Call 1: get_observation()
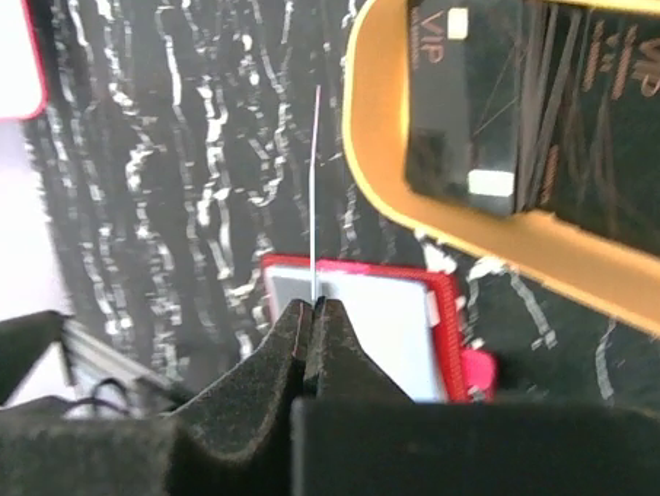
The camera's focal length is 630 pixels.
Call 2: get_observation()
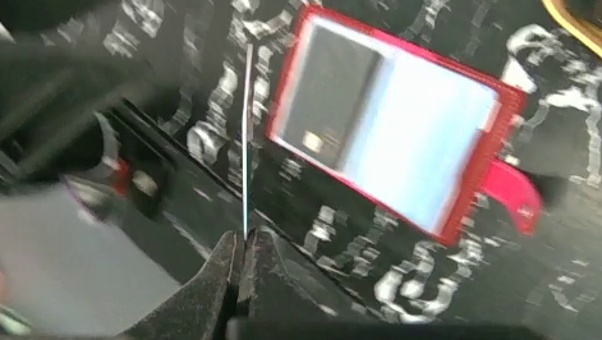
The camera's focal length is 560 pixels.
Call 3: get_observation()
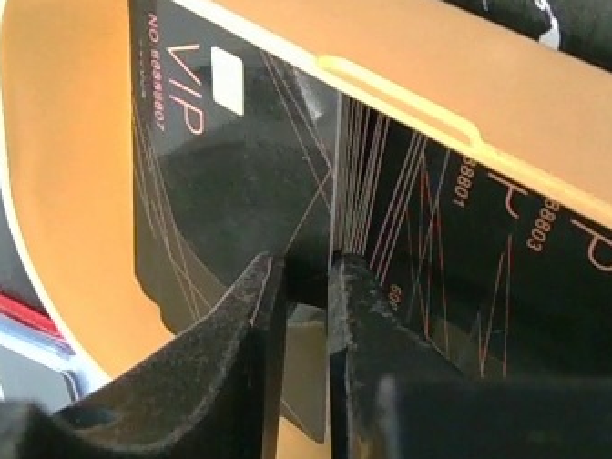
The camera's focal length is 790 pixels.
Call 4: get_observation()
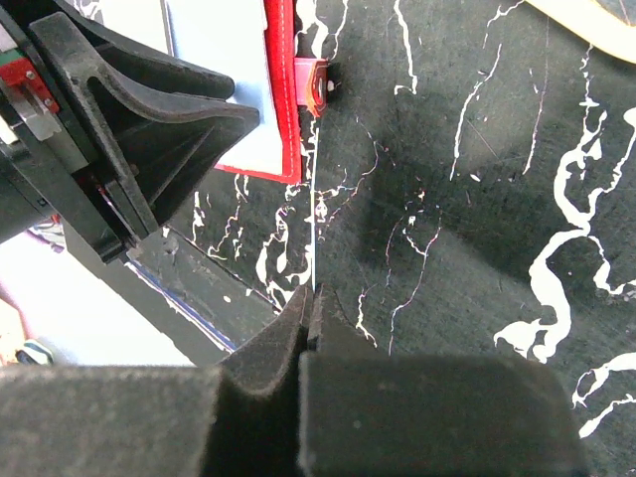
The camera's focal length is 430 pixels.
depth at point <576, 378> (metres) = 0.174
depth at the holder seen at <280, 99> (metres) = 0.214
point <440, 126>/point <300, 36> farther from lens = point <300, 36>
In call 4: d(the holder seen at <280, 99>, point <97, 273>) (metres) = 0.330
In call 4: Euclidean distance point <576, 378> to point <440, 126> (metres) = 0.119
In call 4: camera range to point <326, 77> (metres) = 0.201
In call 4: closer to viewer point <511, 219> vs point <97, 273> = point <511, 219>
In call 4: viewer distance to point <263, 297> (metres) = 0.288
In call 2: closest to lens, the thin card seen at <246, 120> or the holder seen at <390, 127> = holder
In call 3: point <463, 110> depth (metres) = 0.096
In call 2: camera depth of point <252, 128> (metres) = 0.437
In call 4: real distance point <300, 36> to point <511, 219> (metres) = 0.127
